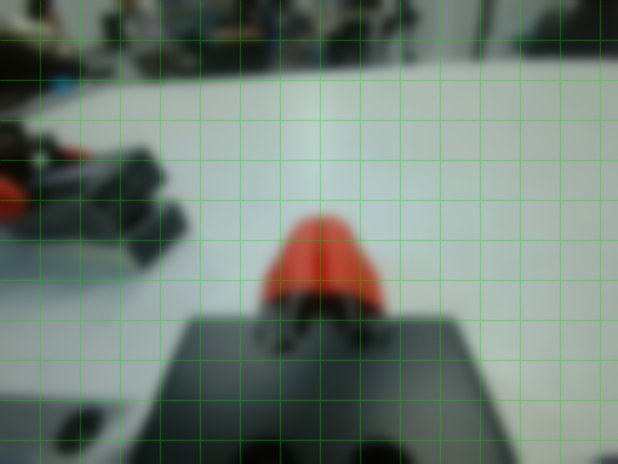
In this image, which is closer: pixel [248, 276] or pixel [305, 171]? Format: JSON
{"estimate": "pixel [248, 276]"}
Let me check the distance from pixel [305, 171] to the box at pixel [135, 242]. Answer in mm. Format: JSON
{"estimate_mm": 149}
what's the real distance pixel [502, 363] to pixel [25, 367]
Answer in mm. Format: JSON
{"estimate_mm": 197}
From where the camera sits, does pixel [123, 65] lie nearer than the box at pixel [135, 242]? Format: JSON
{"estimate": false}
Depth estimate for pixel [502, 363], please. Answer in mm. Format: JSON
{"estimate_mm": 105}
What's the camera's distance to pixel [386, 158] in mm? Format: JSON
{"estimate_mm": 265}
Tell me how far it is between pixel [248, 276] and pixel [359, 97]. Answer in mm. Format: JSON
{"estimate_mm": 386}
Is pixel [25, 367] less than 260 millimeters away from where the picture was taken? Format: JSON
{"estimate": true}
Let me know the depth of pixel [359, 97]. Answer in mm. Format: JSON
{"estimate_mm": 436}
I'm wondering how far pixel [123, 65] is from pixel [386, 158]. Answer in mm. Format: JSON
{"estimate_mm": 2252}
